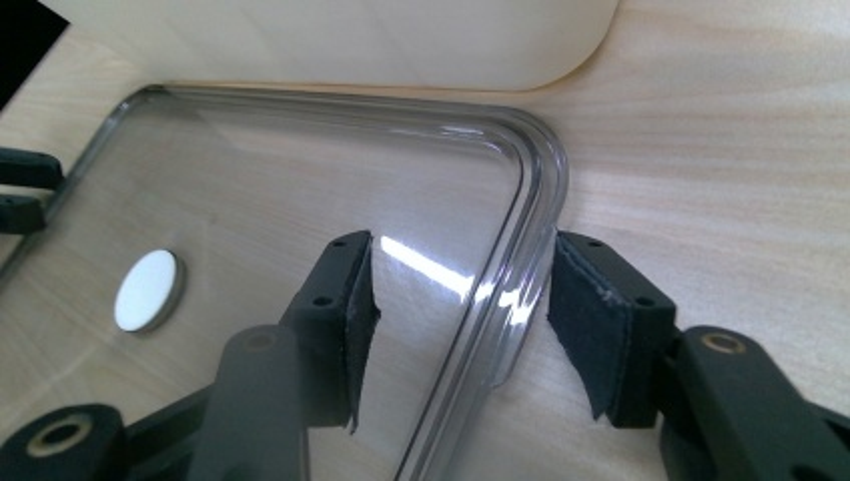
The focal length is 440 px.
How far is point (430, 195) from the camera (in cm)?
14.2
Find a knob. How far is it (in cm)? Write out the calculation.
Location: (147, 291)
Endpoints: (116, 324), (180, 260)
Apparent size = sqrt((180 - 116)**2 + (324 - 260)**2) = 91 px
Actual size ~ 3.7 cm
Depth = focal length * actual size / apparent size = 440 * 3.7 / 91 = 17.9 cm
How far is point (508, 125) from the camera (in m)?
0.139
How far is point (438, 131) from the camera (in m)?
0.152
